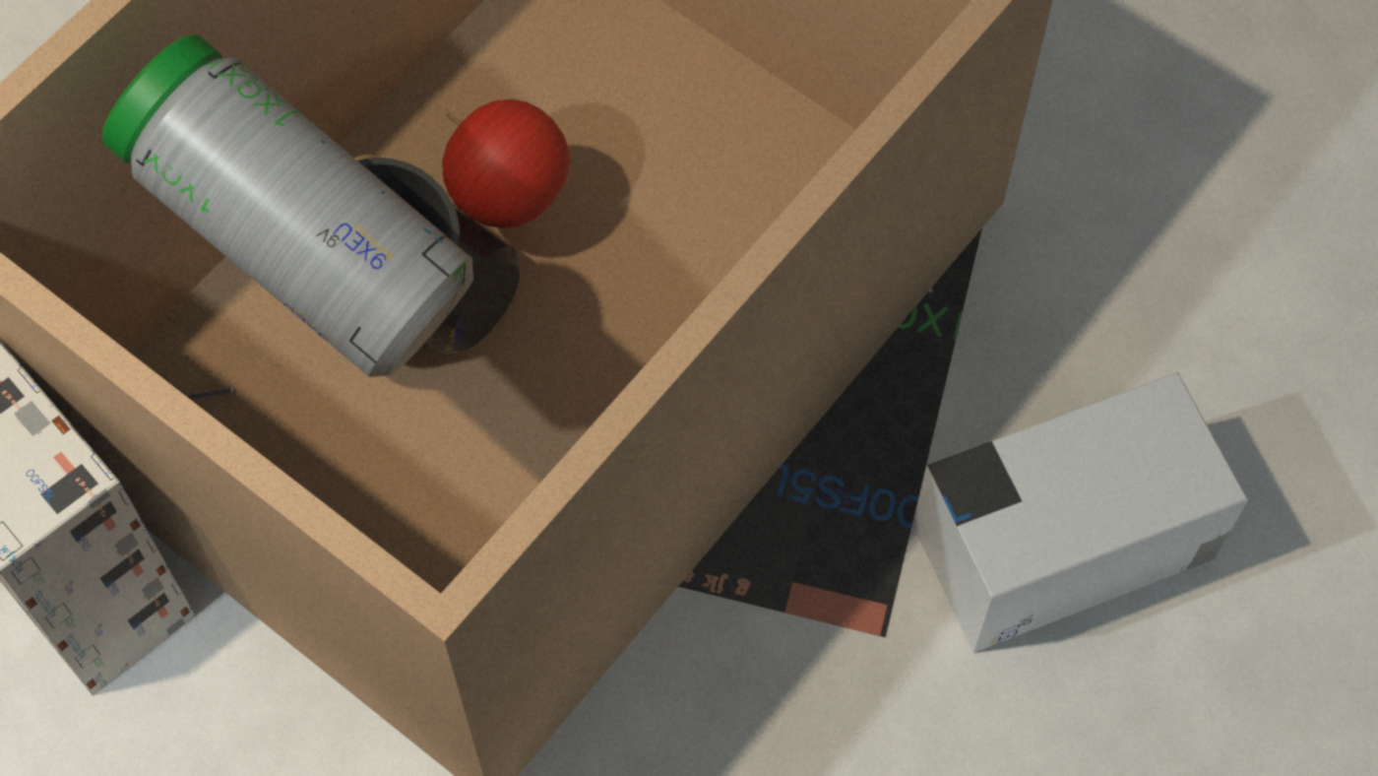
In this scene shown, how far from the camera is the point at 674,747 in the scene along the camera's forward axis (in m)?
1.029

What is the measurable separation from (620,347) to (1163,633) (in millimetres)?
294

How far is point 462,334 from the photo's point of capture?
1085 mm

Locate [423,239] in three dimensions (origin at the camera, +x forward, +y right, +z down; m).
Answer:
(0.918, -0.107, -0.060)

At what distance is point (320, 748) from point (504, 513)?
0.457 feet

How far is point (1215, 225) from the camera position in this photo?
1149mm

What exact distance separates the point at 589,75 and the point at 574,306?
0.137 meters

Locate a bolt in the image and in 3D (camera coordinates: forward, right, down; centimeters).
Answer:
[210,393], at (110.0, -23.2, 0.3)

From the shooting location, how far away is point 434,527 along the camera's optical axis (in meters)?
1.073

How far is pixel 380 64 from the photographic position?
1153mm

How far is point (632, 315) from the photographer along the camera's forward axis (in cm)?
112.3

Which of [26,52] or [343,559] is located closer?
[343,559]

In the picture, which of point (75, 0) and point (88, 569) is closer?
point (88, 569)

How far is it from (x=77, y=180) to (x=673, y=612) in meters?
0.332

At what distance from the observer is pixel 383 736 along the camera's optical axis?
1.032 metres

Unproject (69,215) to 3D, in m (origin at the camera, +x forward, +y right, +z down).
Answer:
(0.999, -0.273, -0.076)

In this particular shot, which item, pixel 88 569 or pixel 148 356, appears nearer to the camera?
pixel 88 569

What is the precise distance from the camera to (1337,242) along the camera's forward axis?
1144 mm
